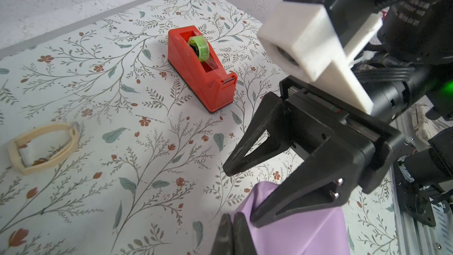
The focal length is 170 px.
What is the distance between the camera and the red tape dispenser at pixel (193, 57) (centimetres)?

The depth is 30.3 cm.

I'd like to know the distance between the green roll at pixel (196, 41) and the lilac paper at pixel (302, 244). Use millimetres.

Around 303 mm, point to point.

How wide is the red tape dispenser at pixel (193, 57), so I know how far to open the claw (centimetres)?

7.6 cm or so.

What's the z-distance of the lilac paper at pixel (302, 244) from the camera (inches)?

I'd estimate 4.9 in.

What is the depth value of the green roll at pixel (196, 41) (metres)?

About 0.305 m from the camera.

